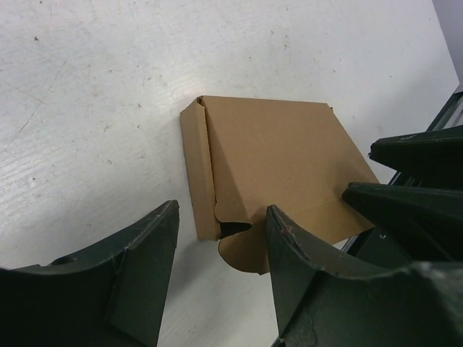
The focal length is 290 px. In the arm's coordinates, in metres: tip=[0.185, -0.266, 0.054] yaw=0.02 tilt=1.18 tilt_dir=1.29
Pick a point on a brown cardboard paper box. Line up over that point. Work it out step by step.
Brown cardboard paper box: at (257, 153)
Going straight down, the gripper lands at: (204, 211)
Gap right in the image ≈ 0.027 m
Gap up in the image ≈ 0.035 m
Image right, in the arm's axes = (cos(yaw), sin(yaw)) = (cos(0.02), sin(0.02)) = (1.000, 0.020)
Image up, in the arm's axes = (-sin(yaw), cos(yaw)) = (-0.020, 1.000)
Move = gap right × image right + gap up × image up = 0.027 × (1.000, 0.020) + 0.035 × (-0.020, 1.000) = (0.026, 0.036) m
Target = tip + move = (0.185, -0.266) + (0.026, 0.036) = (0.211, -0.230) m
Distance to move = √(0.026² + 0.036²) = 0.044 m
Lined up to begin with (within 0.02 m)? 0.044 ≥ 0.02, so no
